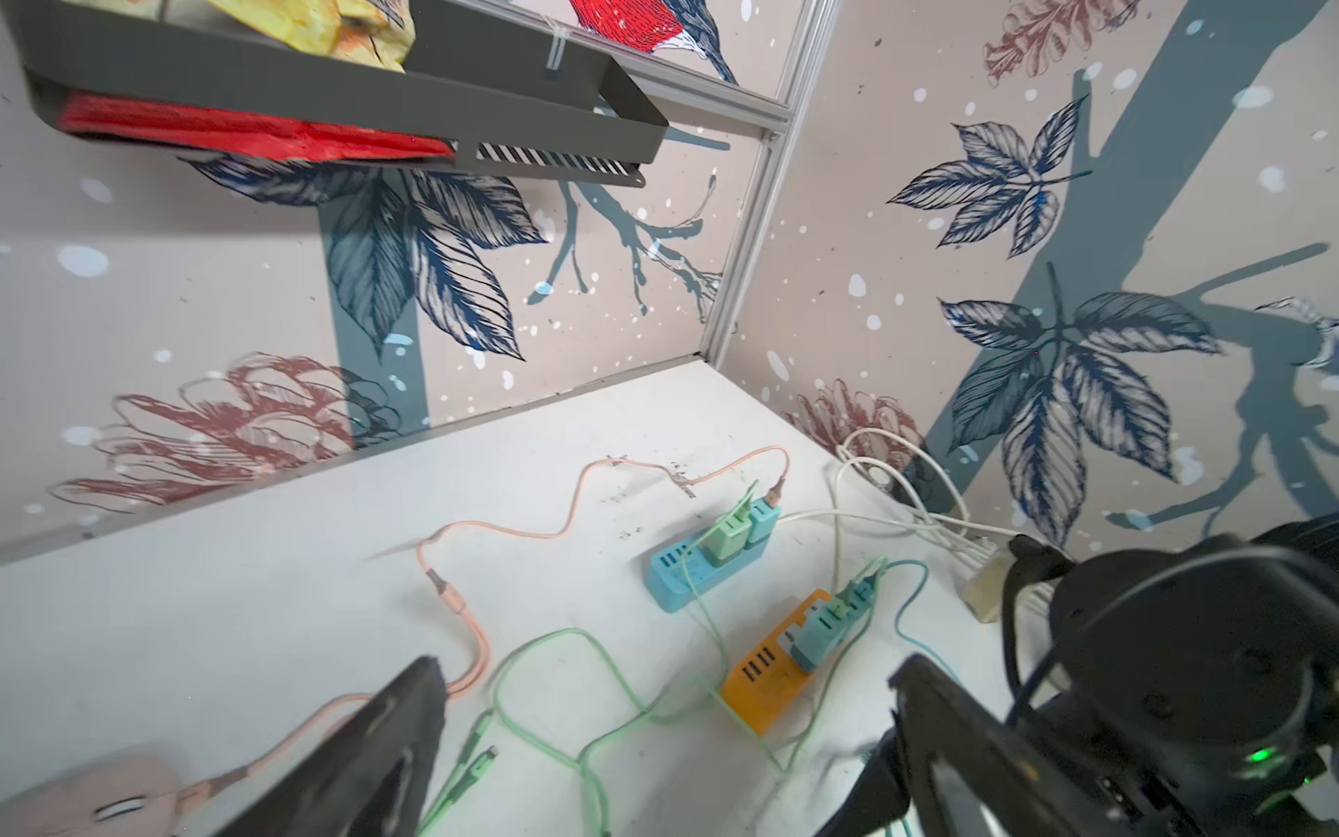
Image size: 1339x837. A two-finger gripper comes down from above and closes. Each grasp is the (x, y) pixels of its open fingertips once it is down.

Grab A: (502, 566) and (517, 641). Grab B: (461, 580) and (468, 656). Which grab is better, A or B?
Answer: B

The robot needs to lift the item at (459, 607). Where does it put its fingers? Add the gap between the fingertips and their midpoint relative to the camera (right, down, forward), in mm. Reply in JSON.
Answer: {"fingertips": [[438, 627], [468, 593]], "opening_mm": 35, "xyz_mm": [-178, 157, 393]}

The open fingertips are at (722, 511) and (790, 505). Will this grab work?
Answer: Yes

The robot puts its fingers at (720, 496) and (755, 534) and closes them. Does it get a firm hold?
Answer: Yes

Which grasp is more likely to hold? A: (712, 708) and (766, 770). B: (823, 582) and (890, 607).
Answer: B

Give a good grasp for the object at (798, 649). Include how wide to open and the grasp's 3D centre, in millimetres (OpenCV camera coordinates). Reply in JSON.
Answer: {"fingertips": [[813, 583], [862, 631]], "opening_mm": 53, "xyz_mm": [152, 165, 420]}

